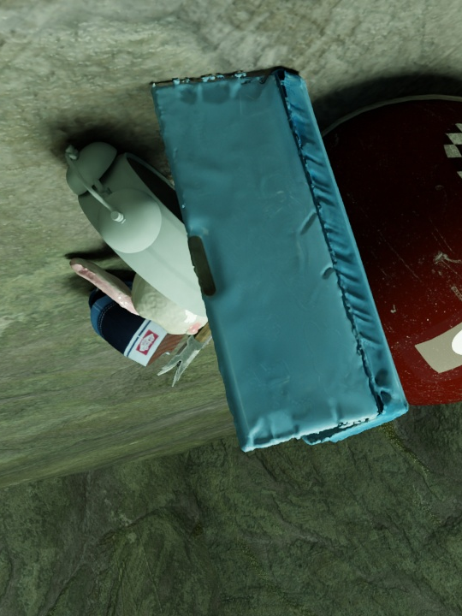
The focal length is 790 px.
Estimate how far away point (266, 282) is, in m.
0.442
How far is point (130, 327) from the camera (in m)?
0.815
